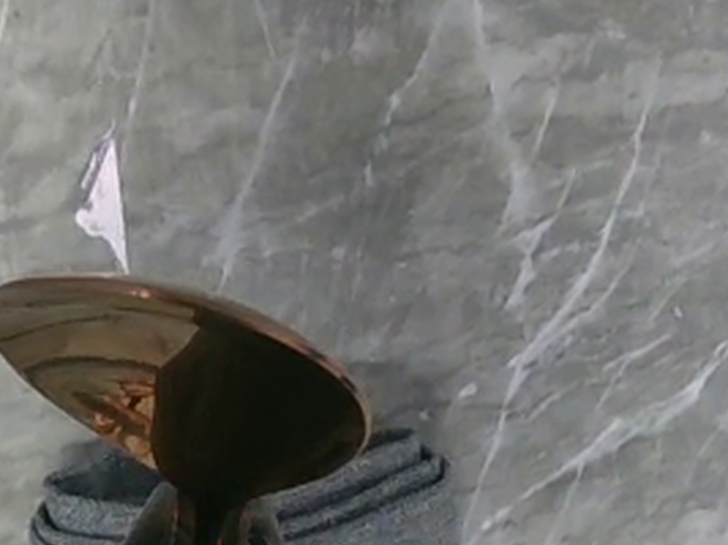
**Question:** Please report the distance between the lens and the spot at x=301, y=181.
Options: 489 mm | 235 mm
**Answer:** 235 mm

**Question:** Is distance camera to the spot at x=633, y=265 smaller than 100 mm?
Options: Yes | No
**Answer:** No

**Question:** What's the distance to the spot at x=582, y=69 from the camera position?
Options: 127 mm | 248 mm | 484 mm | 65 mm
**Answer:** 248 mm

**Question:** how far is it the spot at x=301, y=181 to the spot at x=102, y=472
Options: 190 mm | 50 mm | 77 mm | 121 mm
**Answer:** 77 mm

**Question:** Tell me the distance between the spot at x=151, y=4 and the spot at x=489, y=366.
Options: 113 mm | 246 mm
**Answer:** 113 mm

